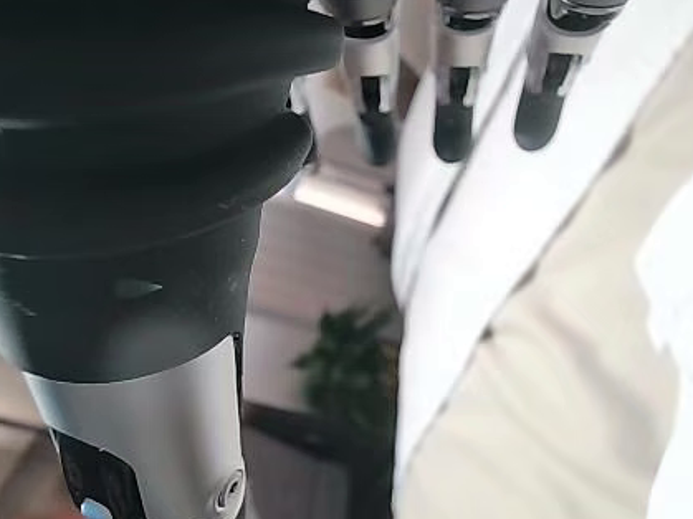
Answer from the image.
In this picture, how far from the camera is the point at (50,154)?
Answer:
4.7 centimeters
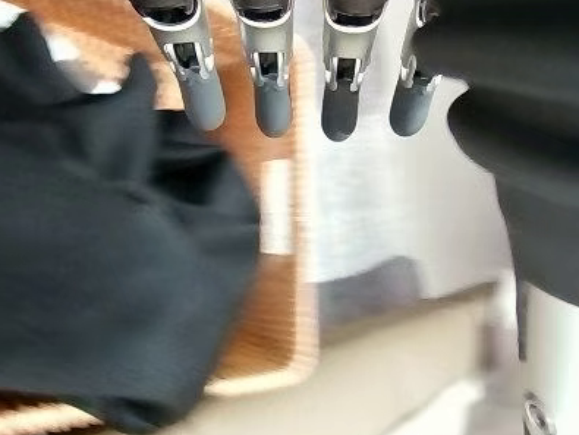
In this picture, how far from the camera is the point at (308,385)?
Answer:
37.2 centimeters
